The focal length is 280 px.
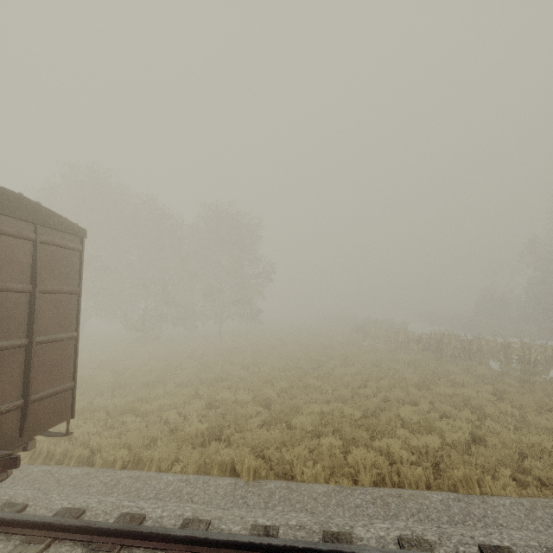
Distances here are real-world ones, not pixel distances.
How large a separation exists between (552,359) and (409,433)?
37.0 ft

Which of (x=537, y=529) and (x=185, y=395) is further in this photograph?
(x=185, y=395)

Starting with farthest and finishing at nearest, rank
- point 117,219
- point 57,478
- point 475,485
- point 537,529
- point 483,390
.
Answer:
1. point 117,219
2. point 483,390
3. point 57,478
4. point 475,485
5. point 537,529

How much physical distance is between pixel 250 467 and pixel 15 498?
406 centimetres

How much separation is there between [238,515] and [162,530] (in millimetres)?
1174

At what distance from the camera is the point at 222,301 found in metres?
28.4

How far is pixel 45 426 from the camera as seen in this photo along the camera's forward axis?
4.73m

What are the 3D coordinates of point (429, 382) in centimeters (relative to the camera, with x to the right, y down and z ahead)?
(679, 469, 1224)

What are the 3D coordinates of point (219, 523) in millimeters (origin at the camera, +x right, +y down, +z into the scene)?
(-854, 3722, 4172)

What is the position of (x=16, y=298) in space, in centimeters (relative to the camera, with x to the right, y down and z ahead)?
(-405, 34, 431)

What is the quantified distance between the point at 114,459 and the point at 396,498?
625 cm

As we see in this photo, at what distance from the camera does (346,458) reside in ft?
23.1

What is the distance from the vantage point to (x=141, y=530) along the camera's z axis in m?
3.77

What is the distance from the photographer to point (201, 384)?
12.6 meters

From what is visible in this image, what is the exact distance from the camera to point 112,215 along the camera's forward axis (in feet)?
82.6

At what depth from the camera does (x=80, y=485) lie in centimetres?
531

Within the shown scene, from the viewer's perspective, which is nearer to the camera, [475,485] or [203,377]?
[475,485]

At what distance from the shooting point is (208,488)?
518cm

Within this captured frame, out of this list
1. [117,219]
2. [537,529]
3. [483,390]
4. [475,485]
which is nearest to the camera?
[537,529]

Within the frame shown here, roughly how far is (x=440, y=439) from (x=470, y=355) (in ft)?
44.6

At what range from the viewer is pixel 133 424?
8078 mm

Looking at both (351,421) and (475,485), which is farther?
(351,421)
